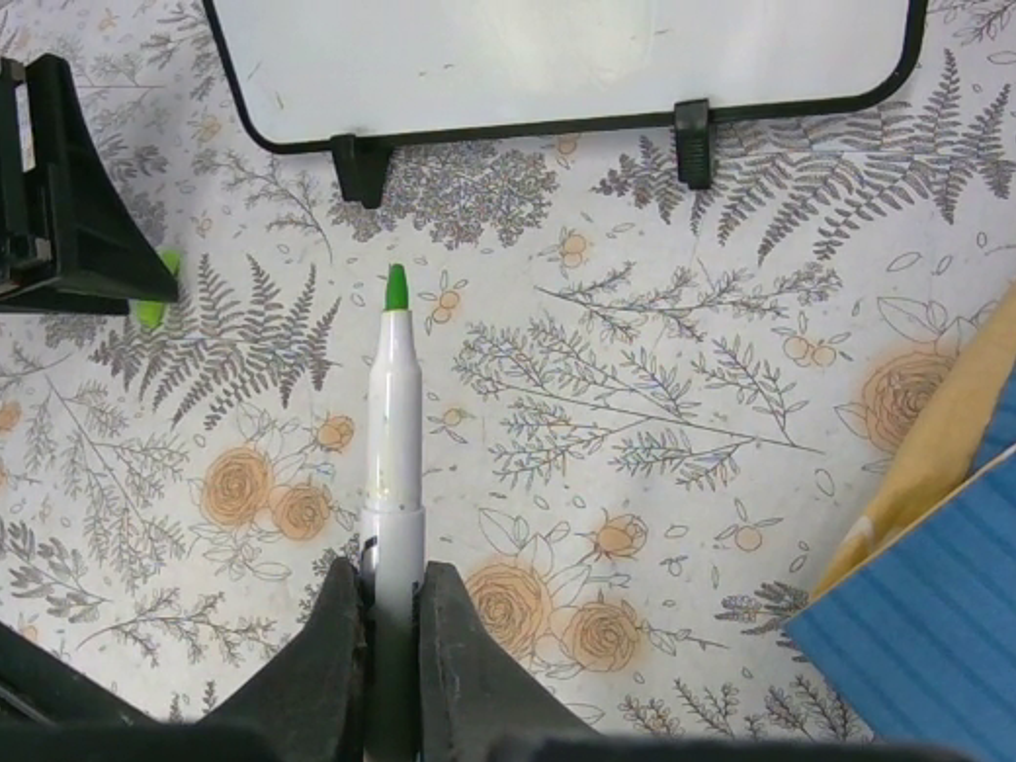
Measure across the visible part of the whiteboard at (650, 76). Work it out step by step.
Actual size: about 29.0 cm
Edges: (229, 76), (893, 76)
Apparent size = 893 - 229 = 664 px
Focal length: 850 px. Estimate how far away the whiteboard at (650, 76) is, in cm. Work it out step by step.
Depth = focal length * actual size / apparent size = 850 * 29.0 / 664 = 37.1 cm
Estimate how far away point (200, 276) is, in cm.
45.9
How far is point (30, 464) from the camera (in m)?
0.470
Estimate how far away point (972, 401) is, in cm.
27.7
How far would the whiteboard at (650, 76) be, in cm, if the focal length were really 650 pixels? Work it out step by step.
Depth = focal length * actual size / apparent size = 650 * 29.0 / 664 = 28.4 cm
